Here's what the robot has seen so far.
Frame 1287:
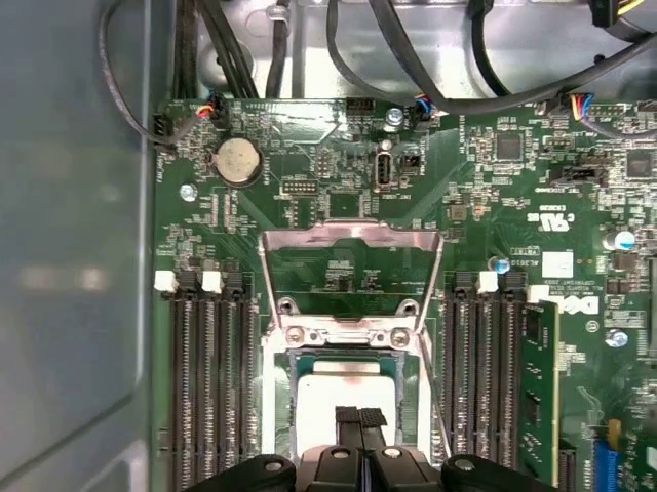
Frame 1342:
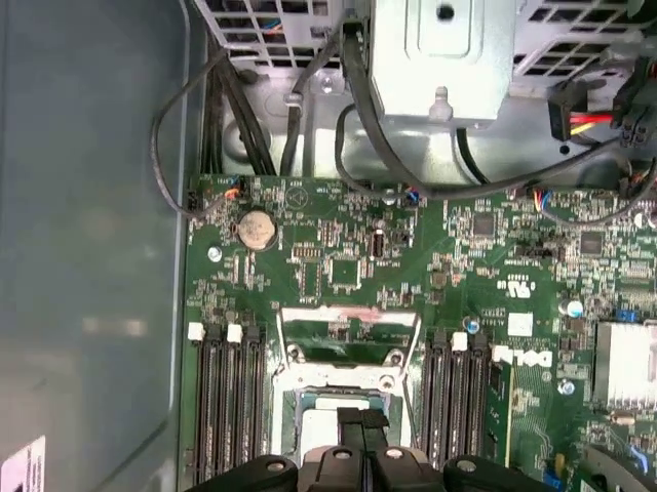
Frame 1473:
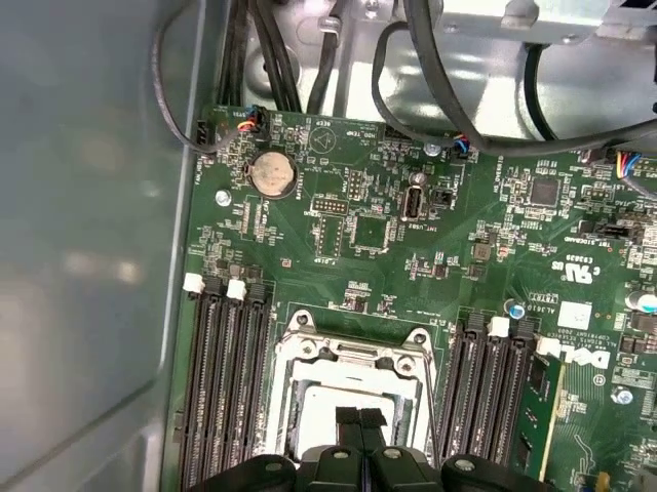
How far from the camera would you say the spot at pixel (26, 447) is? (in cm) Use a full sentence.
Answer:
The camera is separated from the spot at pixel (26, 447) by 12.1 centimeters.
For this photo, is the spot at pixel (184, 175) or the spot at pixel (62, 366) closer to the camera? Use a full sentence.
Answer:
Checking the spot at pixel (184, 175) against the spot at pixel (62, 366), the one with less depth is the spot at pixel (62, 366).
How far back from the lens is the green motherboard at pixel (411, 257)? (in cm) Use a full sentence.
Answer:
The green motherboard at pixel (411, 257) lies at roughly 18.9 centimeters from the camera.
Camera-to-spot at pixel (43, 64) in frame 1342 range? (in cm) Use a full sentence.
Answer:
The scene depth at the spot at pixel (43, 64) in frame 1342 is 11.9 centimeters.
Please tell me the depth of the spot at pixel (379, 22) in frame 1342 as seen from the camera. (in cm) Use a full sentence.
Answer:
Looking through the camera, the spot at pixel (379, 22) in frame 1342 is about 14.0 centimeters away.
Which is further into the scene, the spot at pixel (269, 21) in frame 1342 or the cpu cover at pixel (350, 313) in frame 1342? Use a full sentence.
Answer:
Out of the spot at pixel (269, 21) in frame 1342 and the cpu cover at pixel (350, 313) in frame 1342, the one further from the camera is the cpu cover at pixel (350, 313) in frame 1342.
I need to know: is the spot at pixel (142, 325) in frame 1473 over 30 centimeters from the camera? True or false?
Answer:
false
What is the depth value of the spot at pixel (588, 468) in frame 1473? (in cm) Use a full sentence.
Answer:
The spot at pixel (588, 468) in frame 1473 sits 18.6 centimeters from the camera.
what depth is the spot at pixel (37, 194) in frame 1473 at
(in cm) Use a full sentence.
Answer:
The spot at pixel (37, 194) in frame 1473 appears at a camera distance of 11.2 centimeters.
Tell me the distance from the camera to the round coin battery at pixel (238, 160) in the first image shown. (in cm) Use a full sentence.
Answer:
The scene depth at the round coin battery at pixel (238, 160) in the first image shown is 18.1 centimeters.
